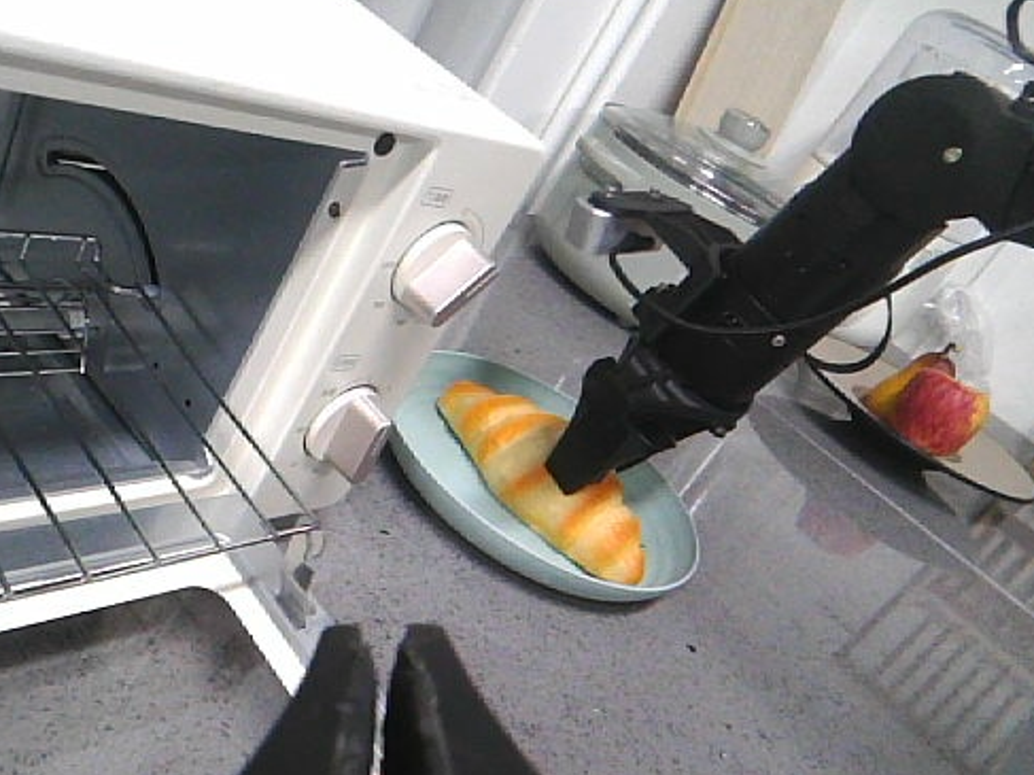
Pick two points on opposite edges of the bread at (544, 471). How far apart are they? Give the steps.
Physical size ≈ 15.4 cm
Edges: (454, 382), (645, 572)
Size in the image = √((645 − 454)² + (572 − 382)²) = 269 px
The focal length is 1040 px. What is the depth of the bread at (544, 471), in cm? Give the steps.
Depth = focal length × physical size / size in the image = 1040 × 15.4 / 269 = 59.5 cm
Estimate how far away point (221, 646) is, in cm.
38.8
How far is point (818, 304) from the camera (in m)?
0.455
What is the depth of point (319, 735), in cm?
8.7
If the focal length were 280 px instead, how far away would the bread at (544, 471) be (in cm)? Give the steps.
Depth = focal length × physical size / size in the image = 280 × 15.4 / 269 = 16.0 cm
